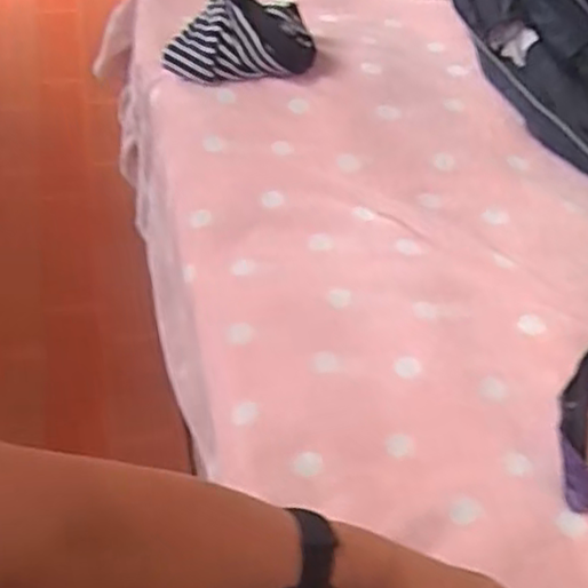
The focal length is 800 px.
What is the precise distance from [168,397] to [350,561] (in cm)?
87.7

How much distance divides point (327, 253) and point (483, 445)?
0.24 meters

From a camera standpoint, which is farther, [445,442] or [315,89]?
[315,89]

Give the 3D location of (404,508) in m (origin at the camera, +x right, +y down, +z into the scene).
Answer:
(0.086, 0.167, 0.623)

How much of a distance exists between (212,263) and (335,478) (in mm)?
259

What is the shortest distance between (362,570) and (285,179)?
45.4cm

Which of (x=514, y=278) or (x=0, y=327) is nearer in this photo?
(x=514, y=278)

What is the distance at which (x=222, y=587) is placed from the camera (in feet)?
1.44

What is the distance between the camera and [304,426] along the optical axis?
67.3cm

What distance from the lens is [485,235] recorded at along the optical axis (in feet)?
2.56

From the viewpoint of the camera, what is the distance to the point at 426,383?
68.6 cm

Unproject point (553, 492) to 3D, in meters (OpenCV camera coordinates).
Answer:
(0.201, 0.154, 0.618)

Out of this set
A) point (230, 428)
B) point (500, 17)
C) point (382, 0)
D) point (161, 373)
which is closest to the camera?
point (230, 428)

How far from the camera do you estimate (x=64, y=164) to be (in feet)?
5.21

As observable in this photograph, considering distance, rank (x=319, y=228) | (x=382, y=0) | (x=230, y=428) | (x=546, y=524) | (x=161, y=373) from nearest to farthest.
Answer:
(x=546, y=524) < (x=230, y=428) < (x=319, y=228) < (x=382, y=0) < (x=161, y=373)

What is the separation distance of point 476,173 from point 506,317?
0.18m

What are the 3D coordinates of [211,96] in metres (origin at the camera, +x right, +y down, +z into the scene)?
(-0.095, -0.227, 0.913)

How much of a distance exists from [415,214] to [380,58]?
251 mm

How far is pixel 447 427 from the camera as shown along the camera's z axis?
0.66 meters

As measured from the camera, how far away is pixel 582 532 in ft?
1.96

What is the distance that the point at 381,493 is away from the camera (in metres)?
0.64

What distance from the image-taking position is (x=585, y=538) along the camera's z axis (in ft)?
1.95
